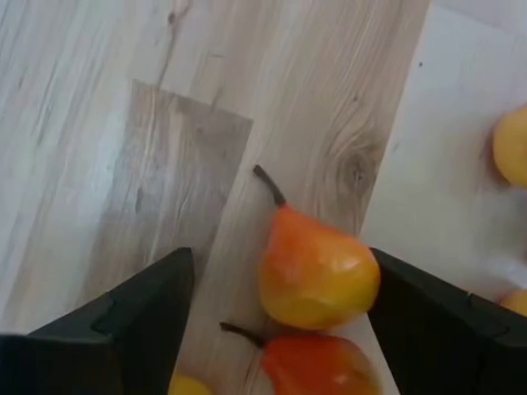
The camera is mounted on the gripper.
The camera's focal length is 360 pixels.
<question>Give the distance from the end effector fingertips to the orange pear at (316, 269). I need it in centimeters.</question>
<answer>Roughly 2.2 cm.</answer>
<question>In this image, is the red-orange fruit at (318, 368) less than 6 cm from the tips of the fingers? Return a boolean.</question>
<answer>True</answer>
